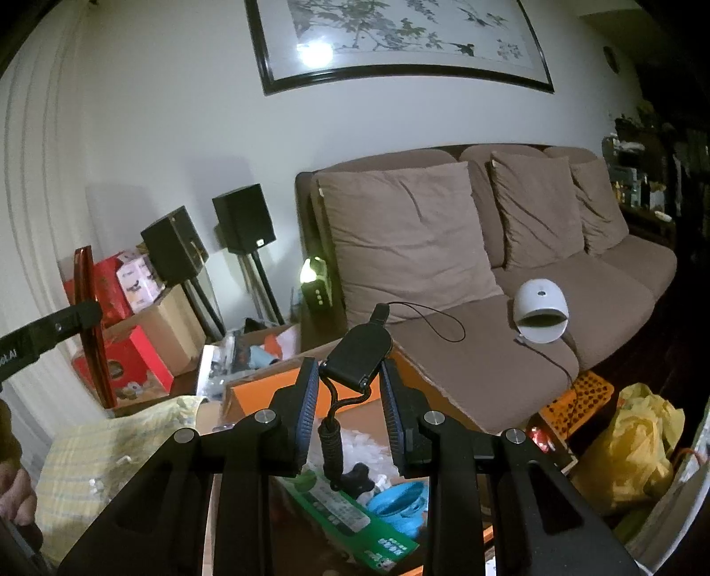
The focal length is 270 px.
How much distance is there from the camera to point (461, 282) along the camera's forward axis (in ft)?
2.716

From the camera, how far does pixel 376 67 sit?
866 millimetres

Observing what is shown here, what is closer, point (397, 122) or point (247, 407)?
point (247, 407)

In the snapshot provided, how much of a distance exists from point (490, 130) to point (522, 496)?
1478 millimetres

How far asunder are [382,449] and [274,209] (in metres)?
1.004

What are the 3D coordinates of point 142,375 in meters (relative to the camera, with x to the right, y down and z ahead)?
(-0.652, 0.257, 0.657)

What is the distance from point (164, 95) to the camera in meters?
0.725

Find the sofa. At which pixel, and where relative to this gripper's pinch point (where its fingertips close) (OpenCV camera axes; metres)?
(510, 390), offset (0.366, 0.181, 0.382)

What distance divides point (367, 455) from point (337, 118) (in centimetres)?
112.6

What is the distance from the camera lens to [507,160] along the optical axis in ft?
2.826

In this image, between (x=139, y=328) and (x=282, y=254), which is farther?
(x=282, y=254)

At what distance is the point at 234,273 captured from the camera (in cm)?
111.4

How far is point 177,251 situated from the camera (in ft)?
2.426

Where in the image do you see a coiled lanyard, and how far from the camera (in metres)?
(333, 443), 0.122 metres

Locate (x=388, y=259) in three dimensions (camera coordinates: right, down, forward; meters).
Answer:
(0.120, -0.104, 0.813)

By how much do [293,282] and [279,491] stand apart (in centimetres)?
101.1

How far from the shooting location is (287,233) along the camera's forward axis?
109.9 centimetres

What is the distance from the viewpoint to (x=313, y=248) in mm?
1083

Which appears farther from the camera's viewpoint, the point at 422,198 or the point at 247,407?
the point at 422,198
